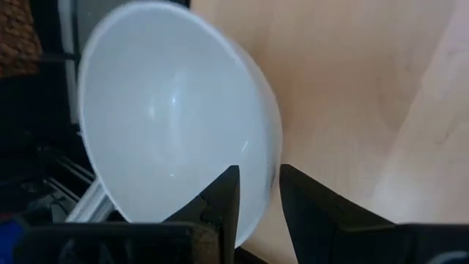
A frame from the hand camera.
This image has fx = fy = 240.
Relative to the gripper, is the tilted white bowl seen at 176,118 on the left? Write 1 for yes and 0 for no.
1
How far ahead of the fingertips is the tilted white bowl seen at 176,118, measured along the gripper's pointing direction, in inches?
About 3.6 in
